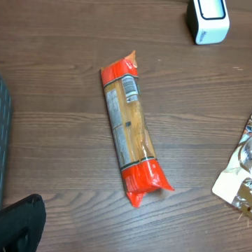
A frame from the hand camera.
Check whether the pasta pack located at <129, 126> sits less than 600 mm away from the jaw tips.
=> Yes
